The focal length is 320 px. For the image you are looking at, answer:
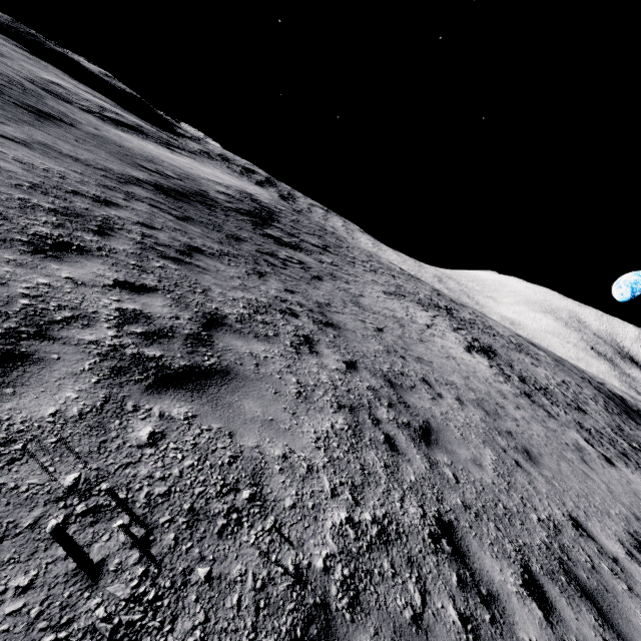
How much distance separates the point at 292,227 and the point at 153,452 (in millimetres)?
23844

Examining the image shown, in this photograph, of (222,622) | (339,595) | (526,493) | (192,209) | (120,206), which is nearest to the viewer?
(222,622)

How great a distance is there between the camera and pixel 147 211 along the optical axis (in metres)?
9.05

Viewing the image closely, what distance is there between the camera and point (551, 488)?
6.49 meters

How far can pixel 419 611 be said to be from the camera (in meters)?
2.29

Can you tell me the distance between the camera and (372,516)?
2902 millimetres

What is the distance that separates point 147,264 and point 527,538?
6881mm

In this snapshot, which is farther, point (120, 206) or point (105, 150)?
point (105, 150)

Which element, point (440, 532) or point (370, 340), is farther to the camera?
point (370, 340)

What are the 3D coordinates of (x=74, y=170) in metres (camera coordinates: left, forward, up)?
(6.63, 8.65, 4.04)

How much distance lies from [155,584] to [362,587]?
1372mm

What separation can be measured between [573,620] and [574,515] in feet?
11.3

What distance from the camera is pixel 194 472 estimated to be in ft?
7.46

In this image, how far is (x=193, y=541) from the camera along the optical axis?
6.11 ft

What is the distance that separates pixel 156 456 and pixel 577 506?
26.0 feet

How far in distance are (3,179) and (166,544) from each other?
651 centimetres

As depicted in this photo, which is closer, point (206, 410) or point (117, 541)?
point (117, 541)

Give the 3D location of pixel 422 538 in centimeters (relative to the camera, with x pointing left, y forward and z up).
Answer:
(-96, 302, -205)

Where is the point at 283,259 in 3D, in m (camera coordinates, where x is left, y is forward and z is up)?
(1.65, 14.48, 2.74)

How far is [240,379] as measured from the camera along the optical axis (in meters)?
3.76

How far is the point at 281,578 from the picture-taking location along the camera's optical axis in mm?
1957

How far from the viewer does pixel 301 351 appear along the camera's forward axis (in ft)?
19.0

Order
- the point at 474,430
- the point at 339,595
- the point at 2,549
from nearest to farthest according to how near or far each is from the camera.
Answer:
the point at 2,549 → the point at 339,595 → the point at 474,430
